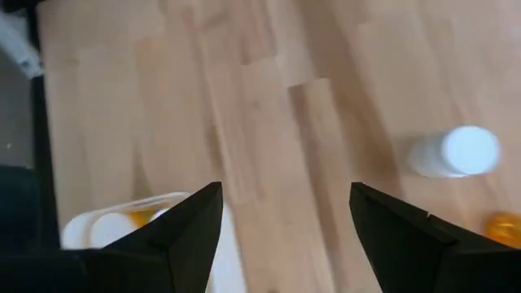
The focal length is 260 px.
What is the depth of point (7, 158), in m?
0.36
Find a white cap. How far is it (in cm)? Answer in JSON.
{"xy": [469, 142], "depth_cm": 18.9}
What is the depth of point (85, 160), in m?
0.33
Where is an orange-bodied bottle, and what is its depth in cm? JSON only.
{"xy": [503, 222], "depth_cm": 23.1}
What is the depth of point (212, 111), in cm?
30.6
